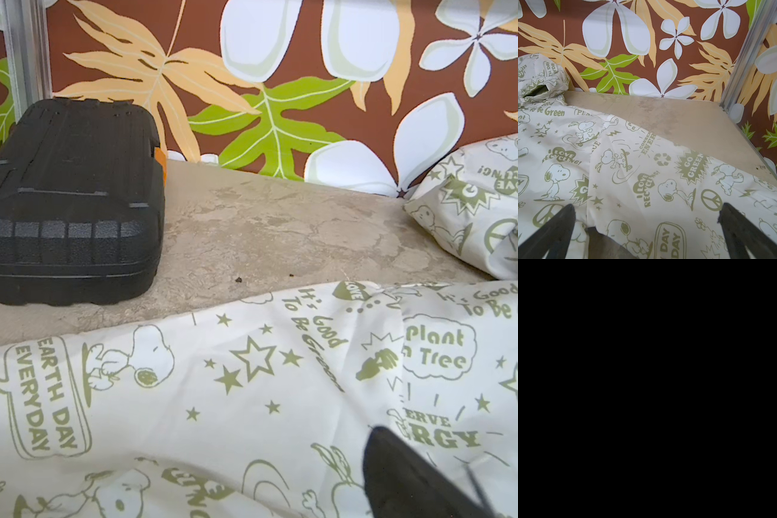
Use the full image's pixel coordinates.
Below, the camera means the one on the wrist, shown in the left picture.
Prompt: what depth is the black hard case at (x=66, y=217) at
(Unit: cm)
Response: 23.5 centimeters.

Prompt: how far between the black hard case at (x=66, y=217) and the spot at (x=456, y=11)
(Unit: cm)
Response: 42.1 centimeters.

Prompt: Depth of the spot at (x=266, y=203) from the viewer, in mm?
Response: 434 millimeters.

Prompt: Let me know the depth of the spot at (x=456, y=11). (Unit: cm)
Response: 43.3 centimeters.

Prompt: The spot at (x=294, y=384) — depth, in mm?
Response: 243 millimeters.

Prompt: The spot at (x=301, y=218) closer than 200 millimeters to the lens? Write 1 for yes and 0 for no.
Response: 0

